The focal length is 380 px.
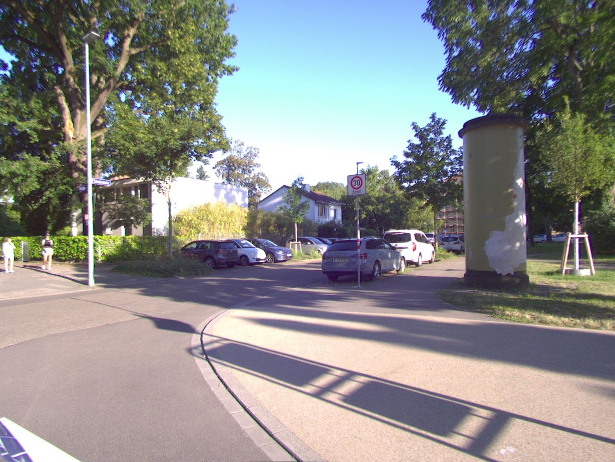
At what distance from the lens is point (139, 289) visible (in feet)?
40.2

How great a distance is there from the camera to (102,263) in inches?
789

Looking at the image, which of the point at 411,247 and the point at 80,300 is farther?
the point at 411,247

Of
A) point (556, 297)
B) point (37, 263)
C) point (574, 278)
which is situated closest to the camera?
point (556, 297)

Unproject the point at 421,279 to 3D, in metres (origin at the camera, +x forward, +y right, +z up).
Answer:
(12.31, 3.59, -1.49)

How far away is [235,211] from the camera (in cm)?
2885

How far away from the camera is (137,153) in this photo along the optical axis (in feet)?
52.2

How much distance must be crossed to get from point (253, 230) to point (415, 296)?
23.4 metres

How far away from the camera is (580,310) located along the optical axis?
652 cm

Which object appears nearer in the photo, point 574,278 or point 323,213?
point 574,278

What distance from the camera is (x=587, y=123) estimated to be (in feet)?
41.0

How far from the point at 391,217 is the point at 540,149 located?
46.9 meters

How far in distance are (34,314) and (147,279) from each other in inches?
300

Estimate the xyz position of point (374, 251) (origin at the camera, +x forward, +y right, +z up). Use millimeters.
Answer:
(12891, 2210, -669)

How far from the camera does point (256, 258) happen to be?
21204mm

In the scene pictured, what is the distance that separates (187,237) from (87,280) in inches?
410

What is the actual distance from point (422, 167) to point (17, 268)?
24602 mm

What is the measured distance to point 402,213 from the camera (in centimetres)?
6352

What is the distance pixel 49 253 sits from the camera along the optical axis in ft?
60.7

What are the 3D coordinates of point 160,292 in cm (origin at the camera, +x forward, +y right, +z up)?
(1120, -436, -177)

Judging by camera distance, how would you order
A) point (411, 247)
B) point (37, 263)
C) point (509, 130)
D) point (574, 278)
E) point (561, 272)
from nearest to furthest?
point (509, 130), point (574, 278), point (561, 272), point (411, 247), point (37, 263)

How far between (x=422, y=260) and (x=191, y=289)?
1152cm

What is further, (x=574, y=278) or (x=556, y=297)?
(x=574, y=278)
